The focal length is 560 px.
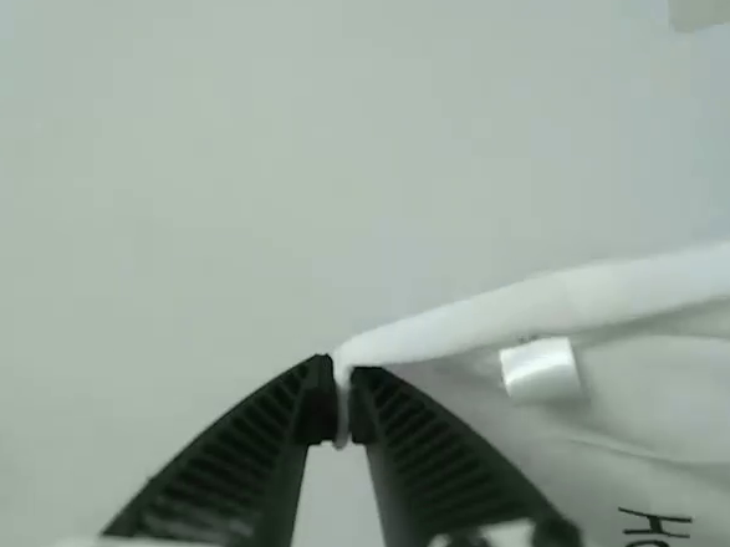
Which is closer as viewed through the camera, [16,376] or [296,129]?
[296,129]

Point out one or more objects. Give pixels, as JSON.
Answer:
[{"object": "white shirt", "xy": [596, 366]}, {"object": "small sewn tag", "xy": [540, 366]}]

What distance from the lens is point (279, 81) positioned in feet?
1.10

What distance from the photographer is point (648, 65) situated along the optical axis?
30.6 centimetres

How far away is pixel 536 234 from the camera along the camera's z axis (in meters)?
0.34

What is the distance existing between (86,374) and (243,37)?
0.812 feet

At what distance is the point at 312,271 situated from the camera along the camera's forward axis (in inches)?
14.03

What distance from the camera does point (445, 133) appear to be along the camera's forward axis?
32.6cm

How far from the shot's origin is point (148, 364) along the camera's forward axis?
38.4 cm

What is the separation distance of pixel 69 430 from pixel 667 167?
0.43m

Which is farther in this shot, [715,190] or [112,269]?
[112,269]

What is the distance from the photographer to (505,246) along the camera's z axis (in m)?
0.34

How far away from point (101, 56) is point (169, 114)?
0.215 feet

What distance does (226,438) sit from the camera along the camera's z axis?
0.329ft

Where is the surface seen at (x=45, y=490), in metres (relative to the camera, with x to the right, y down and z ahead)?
(-0.240, 0.163, 0.422)

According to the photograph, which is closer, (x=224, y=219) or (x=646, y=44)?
(x=646, y=44)

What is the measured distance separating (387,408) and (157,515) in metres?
0.05

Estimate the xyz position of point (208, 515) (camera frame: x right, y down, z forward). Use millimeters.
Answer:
(-23, 36, 84)
